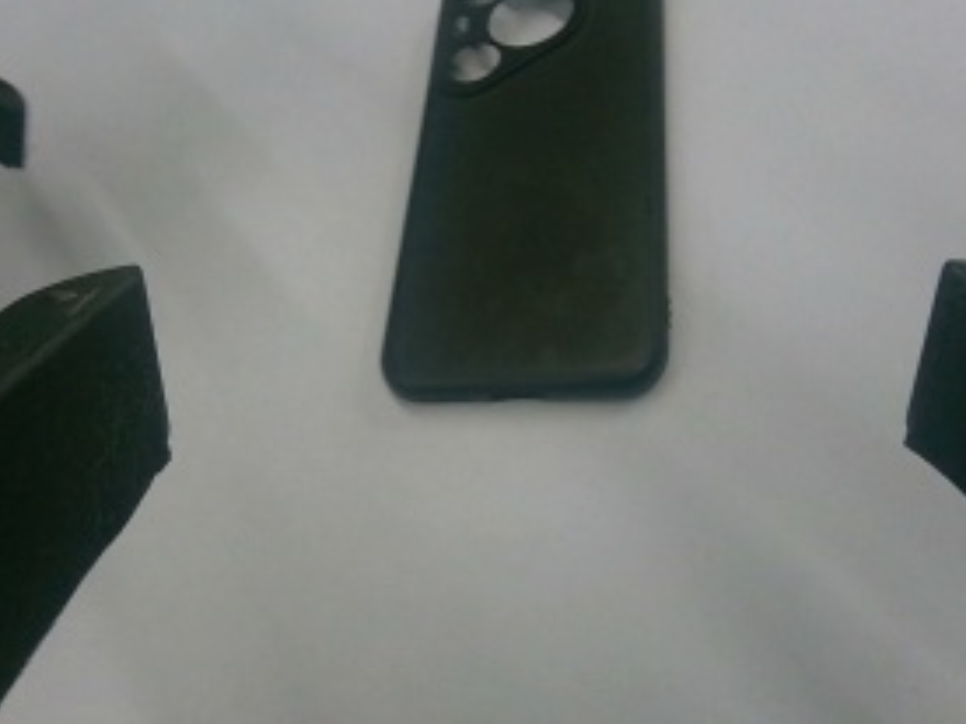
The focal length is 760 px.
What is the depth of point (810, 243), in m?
0.20
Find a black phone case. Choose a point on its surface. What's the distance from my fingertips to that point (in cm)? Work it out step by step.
Where the fingertips would meet: at (541, 362), depth ≈ 11.2 cm
Black phone case: at (530, 274), depth ≈ 20.7 cm
Ahead = object depth − fingertip depth = 20.7 − 11.2 = 9.5 cm
Right of the fingertips ≈ 0.5 cm
Down from the fingertips ≈ -1.7 cm
Total distance = √(ahead² + right² + down²) = √(9.5² + 0.5² + (-1.7)²) = 9.7 cm
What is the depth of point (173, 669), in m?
0.20
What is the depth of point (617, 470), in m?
0.18
